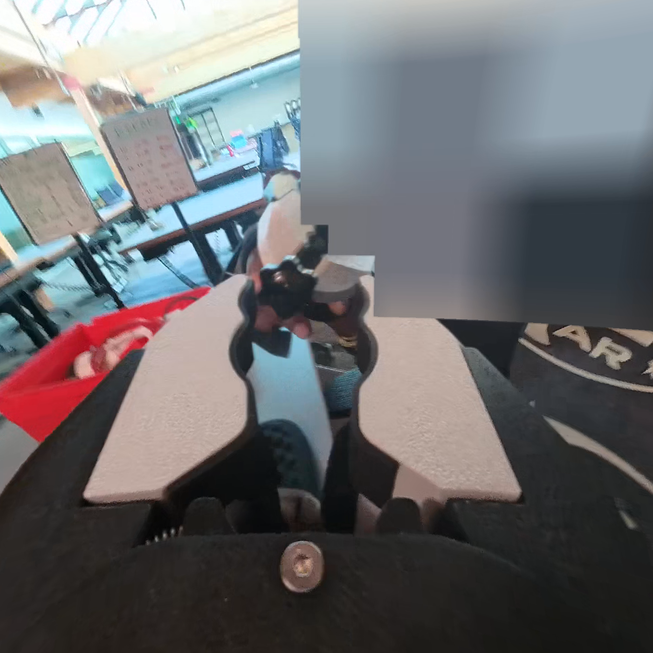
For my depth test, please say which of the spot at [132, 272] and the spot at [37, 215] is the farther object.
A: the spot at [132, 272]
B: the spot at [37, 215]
A
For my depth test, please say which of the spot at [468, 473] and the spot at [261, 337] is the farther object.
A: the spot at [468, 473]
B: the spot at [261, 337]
B
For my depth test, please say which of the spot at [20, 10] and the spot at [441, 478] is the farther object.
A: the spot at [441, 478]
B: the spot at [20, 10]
B
